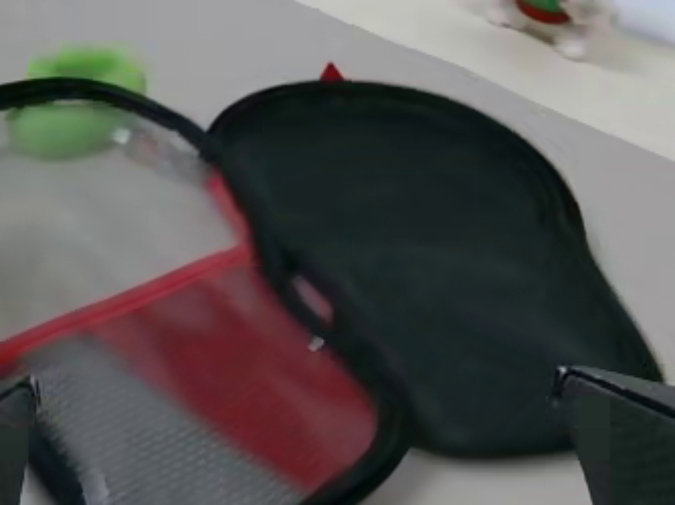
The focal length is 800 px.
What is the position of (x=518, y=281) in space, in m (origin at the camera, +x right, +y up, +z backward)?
(0.073, -0.013, -0.342)

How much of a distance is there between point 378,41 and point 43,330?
0.362m

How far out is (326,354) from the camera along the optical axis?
292mm

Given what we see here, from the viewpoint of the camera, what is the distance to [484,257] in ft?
1.156

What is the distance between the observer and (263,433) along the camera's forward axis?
0.845ft

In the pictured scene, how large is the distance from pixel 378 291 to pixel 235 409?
83mm

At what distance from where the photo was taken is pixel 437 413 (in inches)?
10.80

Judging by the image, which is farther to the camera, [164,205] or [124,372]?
[164,205]

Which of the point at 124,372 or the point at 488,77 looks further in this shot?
the point at 488,77

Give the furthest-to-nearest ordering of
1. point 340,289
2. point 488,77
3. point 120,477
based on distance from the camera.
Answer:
point 488,77 > point 340,289 > point 120,477

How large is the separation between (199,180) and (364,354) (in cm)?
13.8

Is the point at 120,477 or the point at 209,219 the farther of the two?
the point at 209,219

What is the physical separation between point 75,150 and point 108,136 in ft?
0.064

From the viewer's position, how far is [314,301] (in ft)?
1.017

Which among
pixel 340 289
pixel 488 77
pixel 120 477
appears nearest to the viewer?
pixel 120 477

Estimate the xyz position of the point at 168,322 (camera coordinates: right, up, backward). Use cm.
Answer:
(-6.3, -2.6, -29.3)

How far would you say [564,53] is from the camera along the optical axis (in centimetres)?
57.1

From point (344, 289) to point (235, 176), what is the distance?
3.34 inches

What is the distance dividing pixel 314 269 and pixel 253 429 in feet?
0.272

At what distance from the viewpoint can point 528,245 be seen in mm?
364

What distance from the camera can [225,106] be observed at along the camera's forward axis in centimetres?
44.2

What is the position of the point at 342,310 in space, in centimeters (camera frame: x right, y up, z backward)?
(0.1, -2.2, -30.6)

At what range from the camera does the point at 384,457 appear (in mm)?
254
